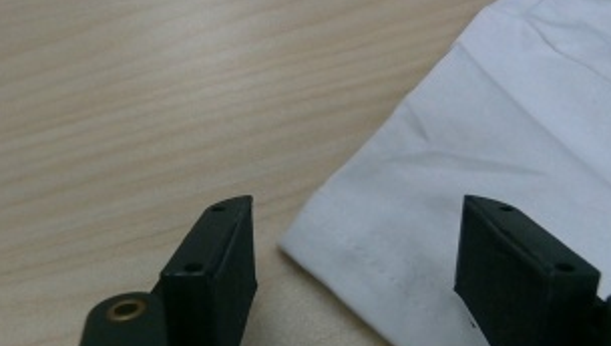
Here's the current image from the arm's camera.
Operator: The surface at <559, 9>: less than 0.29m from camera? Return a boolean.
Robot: True
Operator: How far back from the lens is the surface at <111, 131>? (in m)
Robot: I'd say 0.137m.
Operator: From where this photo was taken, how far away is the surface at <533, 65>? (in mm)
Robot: Looks like 144mm.
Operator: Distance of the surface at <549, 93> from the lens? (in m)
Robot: It's about 0.131m away.
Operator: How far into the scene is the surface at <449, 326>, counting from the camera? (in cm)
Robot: 10.1cm or so.
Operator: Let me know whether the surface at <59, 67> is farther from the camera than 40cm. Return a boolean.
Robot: False
